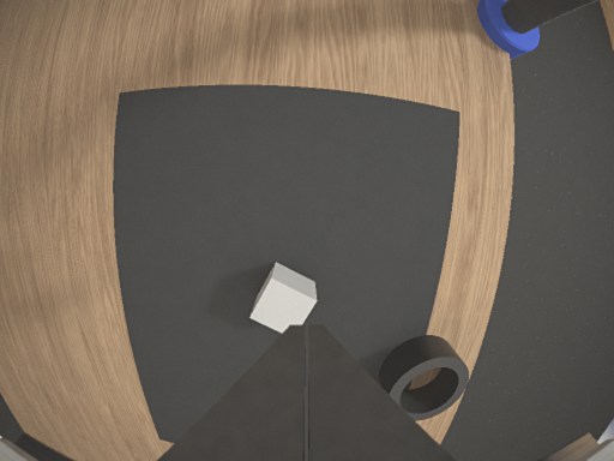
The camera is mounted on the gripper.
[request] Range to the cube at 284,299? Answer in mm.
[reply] approx. 255mm
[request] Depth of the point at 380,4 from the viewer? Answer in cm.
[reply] approx. 24.2cm
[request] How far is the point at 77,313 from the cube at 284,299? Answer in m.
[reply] approx. 0.319m
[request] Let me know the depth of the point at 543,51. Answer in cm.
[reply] approx. 95.8cm
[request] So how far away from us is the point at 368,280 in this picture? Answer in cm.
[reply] approx. 30.1cm
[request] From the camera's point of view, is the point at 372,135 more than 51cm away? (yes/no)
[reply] no
